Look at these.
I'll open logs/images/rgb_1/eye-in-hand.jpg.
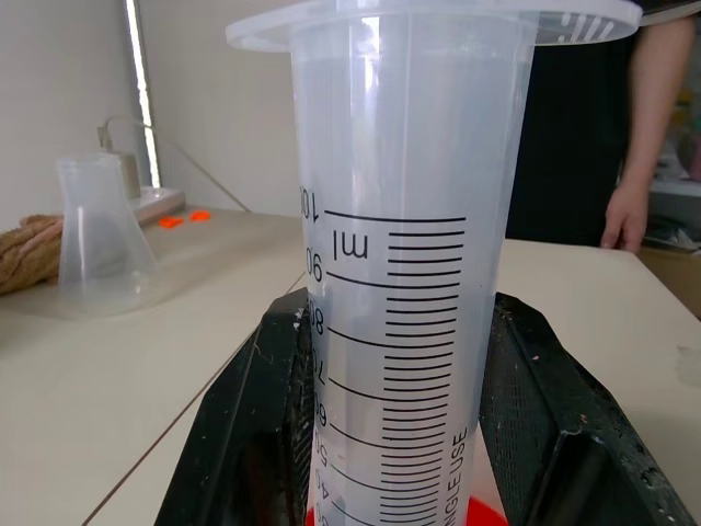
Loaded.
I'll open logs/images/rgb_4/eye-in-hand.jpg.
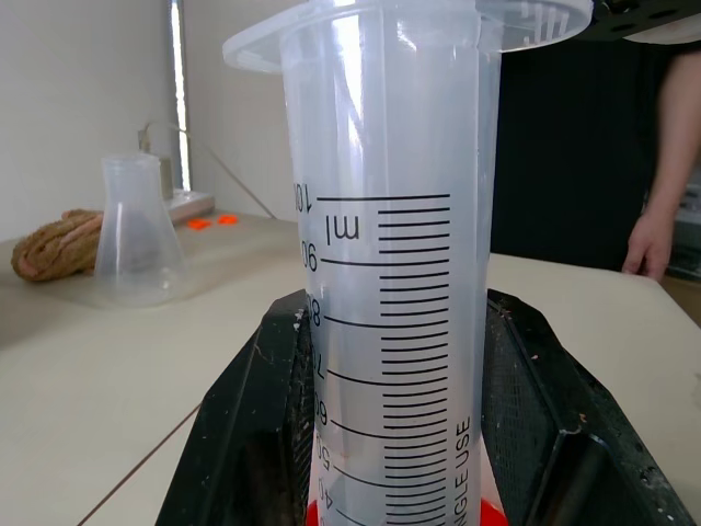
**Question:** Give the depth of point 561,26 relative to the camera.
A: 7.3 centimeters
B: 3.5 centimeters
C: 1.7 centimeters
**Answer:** A

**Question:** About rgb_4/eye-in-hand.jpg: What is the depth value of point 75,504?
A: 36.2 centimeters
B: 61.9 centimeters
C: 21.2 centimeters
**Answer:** C

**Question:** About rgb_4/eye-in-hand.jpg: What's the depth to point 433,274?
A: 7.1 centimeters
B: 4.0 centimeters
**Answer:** A

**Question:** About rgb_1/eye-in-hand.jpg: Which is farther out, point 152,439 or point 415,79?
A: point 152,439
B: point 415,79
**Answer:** A

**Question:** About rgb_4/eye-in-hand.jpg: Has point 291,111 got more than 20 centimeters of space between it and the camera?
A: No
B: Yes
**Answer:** A

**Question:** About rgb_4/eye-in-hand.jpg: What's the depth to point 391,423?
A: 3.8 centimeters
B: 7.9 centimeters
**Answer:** B

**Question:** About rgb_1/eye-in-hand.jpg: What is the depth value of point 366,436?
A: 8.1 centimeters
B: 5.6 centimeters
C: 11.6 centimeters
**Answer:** A

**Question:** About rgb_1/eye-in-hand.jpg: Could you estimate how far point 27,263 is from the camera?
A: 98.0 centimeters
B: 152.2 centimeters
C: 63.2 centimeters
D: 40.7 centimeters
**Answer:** D

